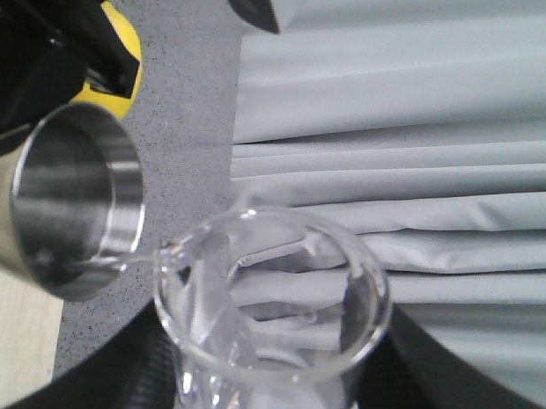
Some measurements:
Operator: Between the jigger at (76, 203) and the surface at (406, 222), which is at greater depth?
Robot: surface at (406, 222)
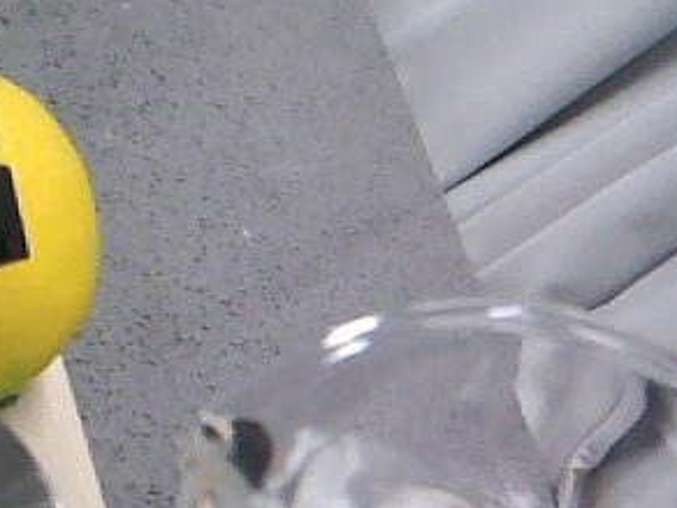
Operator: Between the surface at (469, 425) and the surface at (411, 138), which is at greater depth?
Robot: surface at (411, 138)
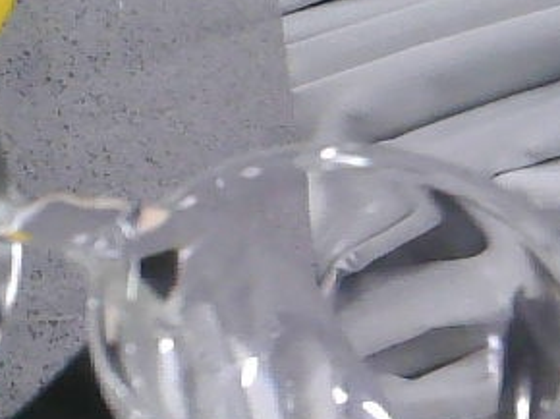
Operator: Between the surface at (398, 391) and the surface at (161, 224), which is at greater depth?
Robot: surface at (398, 391)
